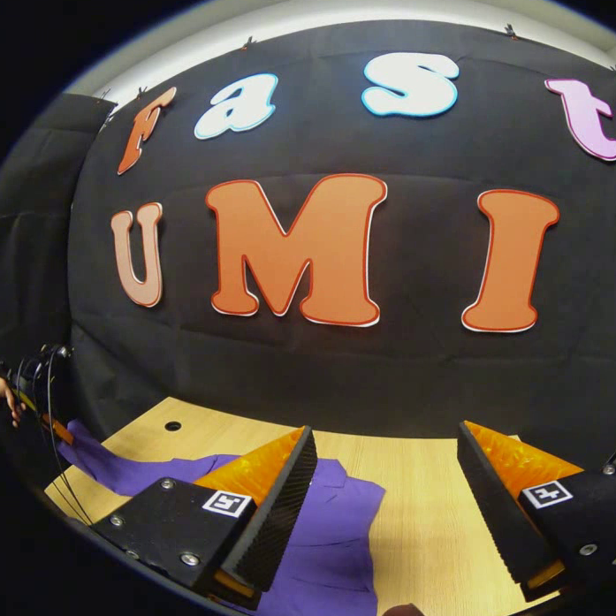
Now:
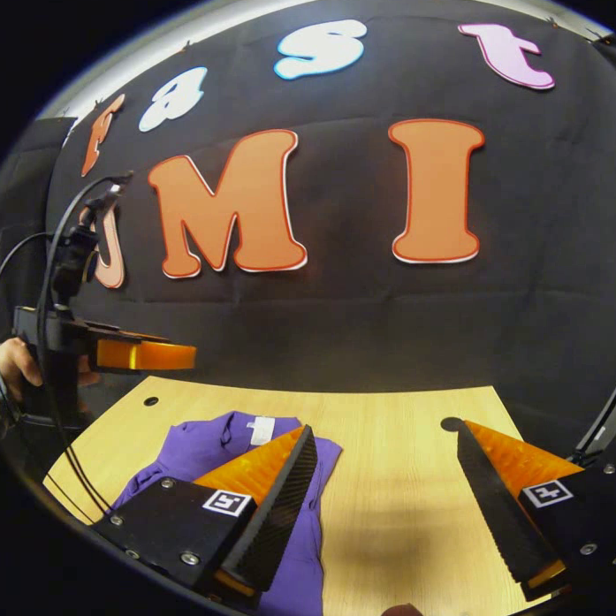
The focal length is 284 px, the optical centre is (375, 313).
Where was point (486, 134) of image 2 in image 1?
[561, 210]
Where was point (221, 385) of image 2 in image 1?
[252, 419]
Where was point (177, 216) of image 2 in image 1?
[237, 248]
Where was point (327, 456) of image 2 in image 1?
[371, 496]
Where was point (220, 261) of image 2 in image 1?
[283, 306]
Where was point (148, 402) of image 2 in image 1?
[169, 427]
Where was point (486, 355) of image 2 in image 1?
[520, 412]
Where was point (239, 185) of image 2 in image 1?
[317, 230]
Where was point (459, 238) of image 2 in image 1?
[521, 311]
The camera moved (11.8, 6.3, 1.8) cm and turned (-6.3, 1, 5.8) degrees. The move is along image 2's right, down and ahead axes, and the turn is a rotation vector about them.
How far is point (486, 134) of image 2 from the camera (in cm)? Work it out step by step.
In image 1: (561, 210)
Lens distortion: too large to triangulate
Depth by eye ≈ 37.8 cm
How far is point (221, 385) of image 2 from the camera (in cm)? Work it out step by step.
In image 1: (252, 419)
Lens distortion: too large to triangulate
Depth by eye ≈ 71.4 cm
